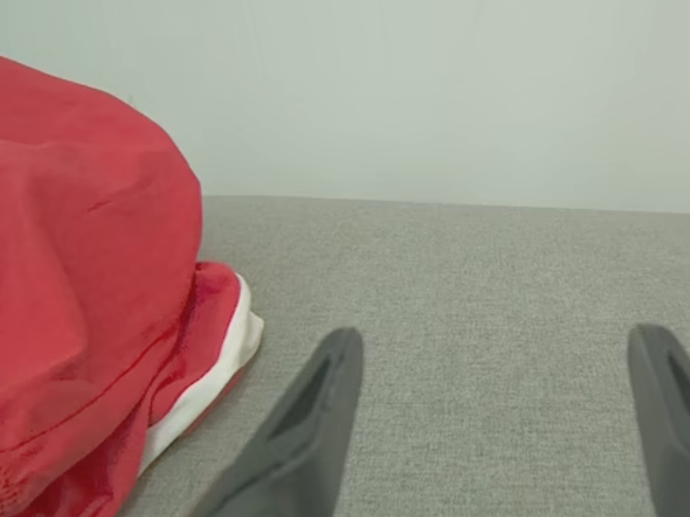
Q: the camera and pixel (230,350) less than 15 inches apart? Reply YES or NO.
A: YES
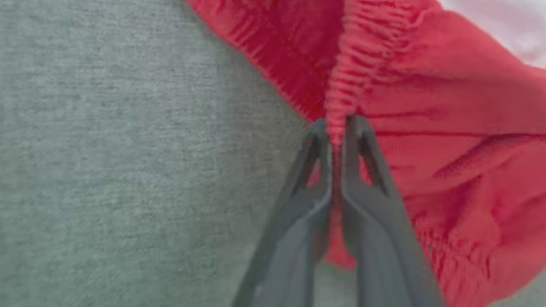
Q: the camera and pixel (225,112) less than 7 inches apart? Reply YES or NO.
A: YES
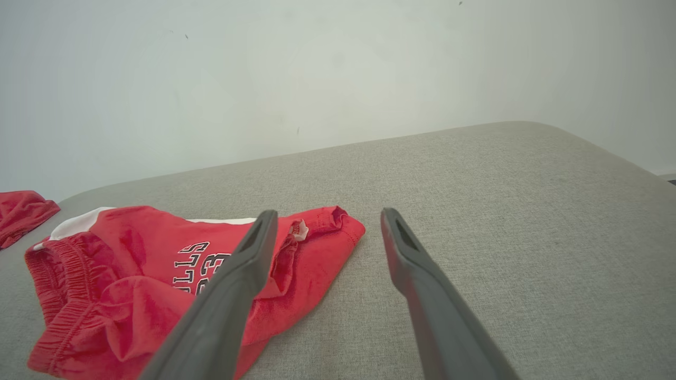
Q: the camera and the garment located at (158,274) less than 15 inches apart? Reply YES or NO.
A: YES
